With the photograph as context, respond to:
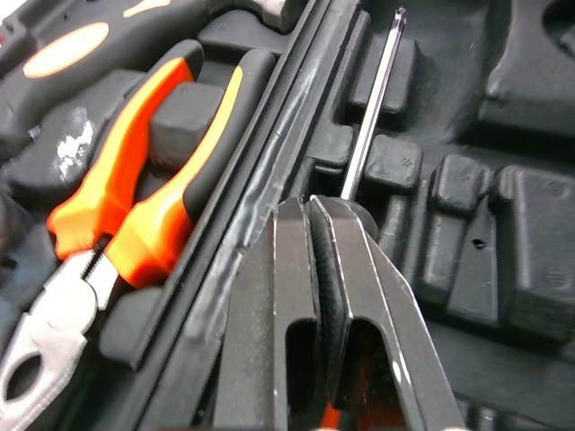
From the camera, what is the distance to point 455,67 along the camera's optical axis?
6.09 inches

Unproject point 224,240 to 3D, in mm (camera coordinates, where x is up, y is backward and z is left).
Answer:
(-8, -102, 18)

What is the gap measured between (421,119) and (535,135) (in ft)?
0.131

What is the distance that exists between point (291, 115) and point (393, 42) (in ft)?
0.203

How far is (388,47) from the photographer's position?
0.483 ft

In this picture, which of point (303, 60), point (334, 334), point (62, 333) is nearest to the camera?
point (334, 334)

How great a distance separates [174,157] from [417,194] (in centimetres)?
8.3

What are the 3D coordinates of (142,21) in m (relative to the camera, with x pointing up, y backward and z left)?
(0.081, -0.149, 0.062)

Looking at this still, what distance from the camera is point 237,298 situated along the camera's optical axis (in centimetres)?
6.2

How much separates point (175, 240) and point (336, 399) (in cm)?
6.4

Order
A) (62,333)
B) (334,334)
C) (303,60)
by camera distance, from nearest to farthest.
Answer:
1. (334,334)
2. (62,333)
3. (303,60)

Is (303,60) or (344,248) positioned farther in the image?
(303,60)

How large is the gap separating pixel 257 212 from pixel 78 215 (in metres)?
0.054

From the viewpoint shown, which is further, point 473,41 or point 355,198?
point 473,41

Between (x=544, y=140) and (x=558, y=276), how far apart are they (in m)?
0.056

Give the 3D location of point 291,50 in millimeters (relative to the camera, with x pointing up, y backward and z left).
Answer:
(65, -140, -1)

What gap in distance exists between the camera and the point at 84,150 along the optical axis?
0.121m

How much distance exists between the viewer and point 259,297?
0.061 meters

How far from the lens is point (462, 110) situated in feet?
0.457

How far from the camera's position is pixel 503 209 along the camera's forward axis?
0.108 metres

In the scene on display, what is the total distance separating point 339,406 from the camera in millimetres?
66

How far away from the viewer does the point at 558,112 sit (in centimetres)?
12.2

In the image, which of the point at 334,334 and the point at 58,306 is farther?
the point at 58,306
